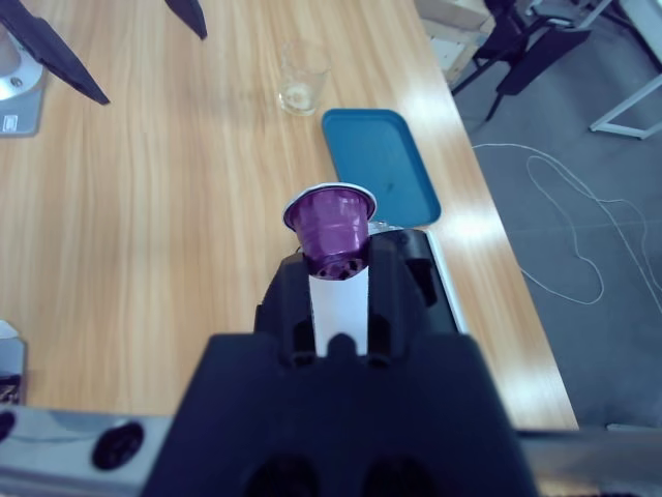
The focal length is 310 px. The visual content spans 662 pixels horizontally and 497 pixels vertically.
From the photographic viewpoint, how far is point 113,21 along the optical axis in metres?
0.473

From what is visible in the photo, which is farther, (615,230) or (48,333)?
(615,230)

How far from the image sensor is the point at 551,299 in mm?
1600

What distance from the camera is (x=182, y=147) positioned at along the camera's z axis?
43.3 centimetres

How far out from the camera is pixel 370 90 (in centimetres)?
59.2

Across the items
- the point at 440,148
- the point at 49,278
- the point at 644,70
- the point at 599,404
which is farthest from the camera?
the point at 644,70

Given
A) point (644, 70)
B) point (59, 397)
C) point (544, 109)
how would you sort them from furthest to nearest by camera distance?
point (644, 70) → point (544, 109) → point (59, 397)

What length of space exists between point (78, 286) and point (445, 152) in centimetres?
60.9

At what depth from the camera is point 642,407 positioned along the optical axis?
1.543 metres

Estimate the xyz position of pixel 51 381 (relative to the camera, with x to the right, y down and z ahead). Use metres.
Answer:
(-0.291, 0.120, 0.302)

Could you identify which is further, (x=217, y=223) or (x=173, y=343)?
(x=217, y=223)

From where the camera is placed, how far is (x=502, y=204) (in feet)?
5.671

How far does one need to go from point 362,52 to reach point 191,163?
43.1 cm

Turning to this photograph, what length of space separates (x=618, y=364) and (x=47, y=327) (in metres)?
2.237

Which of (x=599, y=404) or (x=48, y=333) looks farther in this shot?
(x=599, y=404)

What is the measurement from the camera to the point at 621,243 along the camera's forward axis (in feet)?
6.391

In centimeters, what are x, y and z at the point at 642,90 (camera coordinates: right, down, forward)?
(218.3, -124.2, 210.8)

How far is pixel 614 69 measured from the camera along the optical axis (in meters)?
2.873

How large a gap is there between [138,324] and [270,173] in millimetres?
266

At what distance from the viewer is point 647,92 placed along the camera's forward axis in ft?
6.864

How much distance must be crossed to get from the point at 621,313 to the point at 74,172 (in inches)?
94.57

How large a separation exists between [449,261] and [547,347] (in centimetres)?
21.9

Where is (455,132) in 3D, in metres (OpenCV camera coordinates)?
(0.238, -0.269, 0.629)
